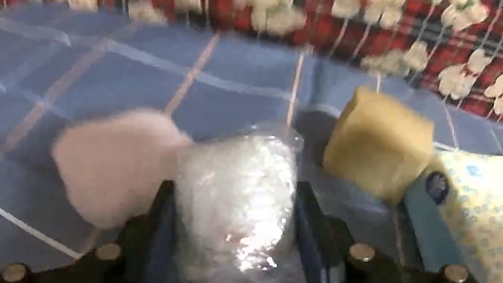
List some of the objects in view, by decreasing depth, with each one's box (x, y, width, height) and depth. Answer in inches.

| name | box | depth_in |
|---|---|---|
| yellow block | [323, 87, 110, 116] | 7.3 |
| pink sponge | [52, 110, 140, 119] | 5.9 |

